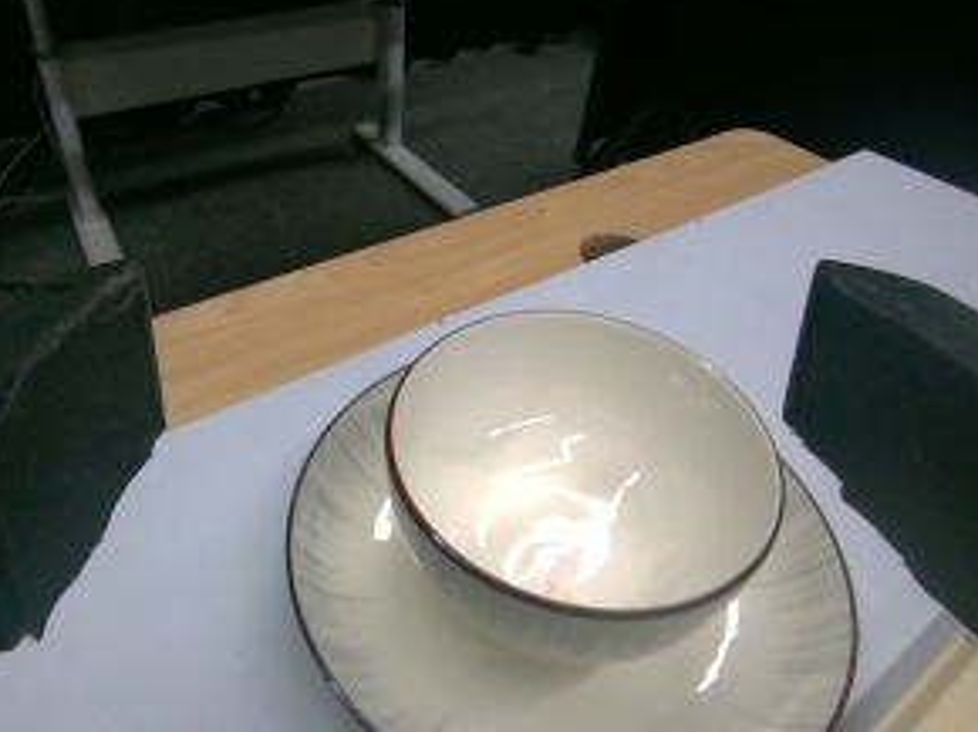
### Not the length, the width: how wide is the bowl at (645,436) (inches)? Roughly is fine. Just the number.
5

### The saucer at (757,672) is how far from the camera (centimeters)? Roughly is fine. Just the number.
23

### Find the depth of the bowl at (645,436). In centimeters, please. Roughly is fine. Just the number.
25

